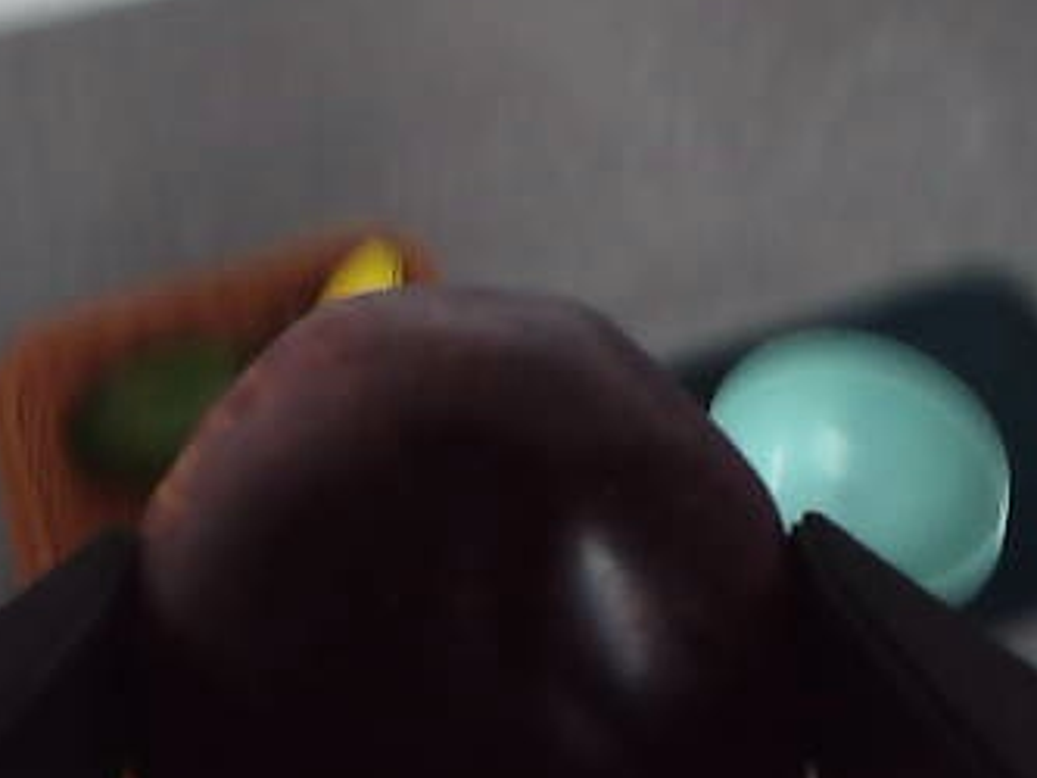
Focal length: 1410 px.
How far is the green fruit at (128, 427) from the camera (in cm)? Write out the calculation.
Physical size ~ 7.2 cm
Opposite edges: (91, 478), (193, 340)
Apparent size = sqrt((193 - 91)**2 + (478 - 340)**2) = 172 px
Depth = focal length * physical size / apparent size = 1410 * 7.2 / 172 = 59.0 cm
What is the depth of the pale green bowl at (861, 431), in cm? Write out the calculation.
Physical size ~ 12.5 cm
Opposite edges: (727, 376), (1007, 513)
Apparent size = sqrt((1007 - 727)**2 + (513 - 376)**2) = 312 px
Depth = focal length * physical size / apparent size = 1410 * 12.5 / 312 = 56.5 cm
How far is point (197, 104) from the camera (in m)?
0.77
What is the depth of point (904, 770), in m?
0.09
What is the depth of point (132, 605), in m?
0.11
